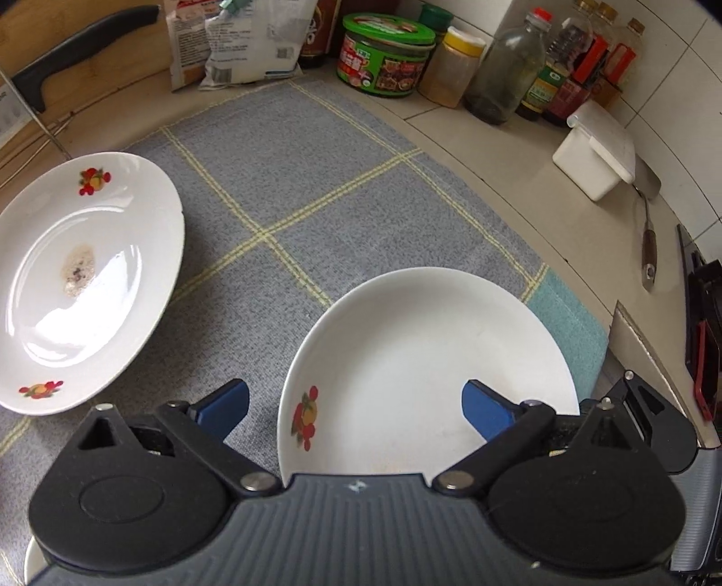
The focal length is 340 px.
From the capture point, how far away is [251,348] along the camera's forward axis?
177 millimetres

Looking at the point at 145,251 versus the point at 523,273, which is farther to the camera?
the point at 523,273

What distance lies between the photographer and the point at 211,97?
0.870ft

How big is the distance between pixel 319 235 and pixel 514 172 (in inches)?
9.60

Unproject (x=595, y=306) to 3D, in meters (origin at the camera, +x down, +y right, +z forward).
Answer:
(0.003, 0.230, 0.266)

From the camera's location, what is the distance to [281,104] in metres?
0.276

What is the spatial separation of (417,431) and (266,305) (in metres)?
0.112

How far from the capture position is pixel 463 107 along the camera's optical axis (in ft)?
1.184

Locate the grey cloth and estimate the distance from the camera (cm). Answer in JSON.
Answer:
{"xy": [293, 180], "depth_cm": 23.6}

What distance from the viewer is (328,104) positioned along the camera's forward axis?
11.44 inches

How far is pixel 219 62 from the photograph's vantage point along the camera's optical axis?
0.245 metres

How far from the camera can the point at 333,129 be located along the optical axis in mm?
272

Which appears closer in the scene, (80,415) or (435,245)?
(80,415)

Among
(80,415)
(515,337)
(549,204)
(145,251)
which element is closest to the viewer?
(80,415)

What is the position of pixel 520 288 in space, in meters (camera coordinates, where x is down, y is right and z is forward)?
(-0.011, 0.129, 0.244)

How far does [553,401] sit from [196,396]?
0.211m

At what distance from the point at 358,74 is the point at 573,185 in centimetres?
30.2

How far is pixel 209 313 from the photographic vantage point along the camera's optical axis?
0.179m

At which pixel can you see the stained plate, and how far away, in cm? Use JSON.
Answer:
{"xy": [90, 270], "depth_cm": 16.4}

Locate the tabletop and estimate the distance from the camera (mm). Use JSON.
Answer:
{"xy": [564, 234], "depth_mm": 298}
